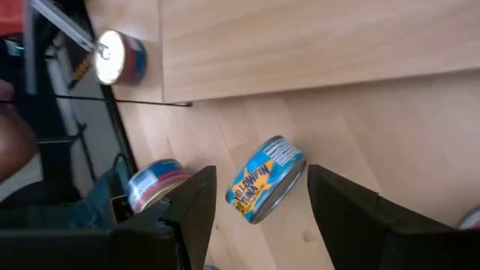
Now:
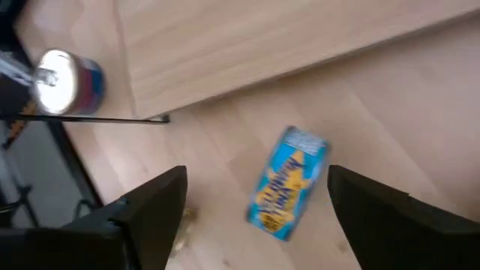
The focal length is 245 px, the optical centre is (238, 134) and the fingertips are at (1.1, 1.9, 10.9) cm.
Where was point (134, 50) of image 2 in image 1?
[168, 44]
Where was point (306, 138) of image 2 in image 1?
[281, 150]
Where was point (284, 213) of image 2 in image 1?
[249, 203]
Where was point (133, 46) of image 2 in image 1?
[168, 41]
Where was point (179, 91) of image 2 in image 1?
[198, 87]
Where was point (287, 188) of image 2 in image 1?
[254, 186]
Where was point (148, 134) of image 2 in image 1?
[173, 112]
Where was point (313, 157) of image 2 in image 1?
[280, 167]
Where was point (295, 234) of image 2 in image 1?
[262, 220]
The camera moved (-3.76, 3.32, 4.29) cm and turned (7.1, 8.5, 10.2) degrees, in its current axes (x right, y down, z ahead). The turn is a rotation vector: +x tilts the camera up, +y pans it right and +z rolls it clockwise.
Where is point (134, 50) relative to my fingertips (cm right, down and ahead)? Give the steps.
Same point in image 1: (168, 44)
Lens distortion: small
With the camera's turn undone = (168, 44) rotated by (-7.1, -8.5, -10.2) degrees = (117, 90)
Disparity in y = 90 − 50 = 40 px
Pixels from centre = 90 − 134 = -44 px
Depth = (focal length × move down − pixels from centre × move ahead) ÷ disparity = (245 × 3.32 − (-44) × 4.29) ÷ 40 = (813.4 − (-188.76)) ÷ 40 = 1002.16 ÷ 40 = 25.1 cm
Right of the camera = (x − centre x) × depth ÷ focal length = (134 − 238) × 25.1 ÷ 245 = -10.7 cm
Down from the camera = (y − centre y) × depth ÷ focal length = (50 − 134) × 25.1 ÷ 245 = -8.6 cm
Offset = (right, down, depth) − fingertips = (-10.7, -8.6, 25.1) − (1.1, 1.9, 10.9) = (-11.8, -10.5, 14.2) cm
If I closed now, would that point be between the fingertips? no
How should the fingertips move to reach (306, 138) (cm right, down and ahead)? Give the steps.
Same point in image 1: (281, 150)
Lens distortion: small
With the camera's turn undone = (281, 150) rotated by (-7.1, -8.5, -10.2) degrees = (250, 176)
Disparity in x = 250 − 306 = -56 px
Pixels from centre = 250 − 238 = 12 px
Depth = (focal length × move right − pixels from centre × move ahead) ÷ disparity = (245 × (-3.76) − 12 × 4.29) ÷ (-56) = (-921.2 − 51.48) ÷ (-56) = -972.68 ÷ (-56) = 17.4 cm
Right of the camera = (x − centre x) × depth ÷ focal length = (306 − 238) × 17.4 ÷ 245 = 4.8 cm
Down from the camera = (y − centre y) × depth ÷ focal length = (138 − 134) × 17.4 ÷ 245 = 0.3 cm
Offset = (right, down, depth) − fingertips = (4.8, 0.3, 17.4) − (1.1, 1.9, 10.9) = (3.7, -1.6, 6.5) cm
If I closed now, would that point be between the fingertips? no
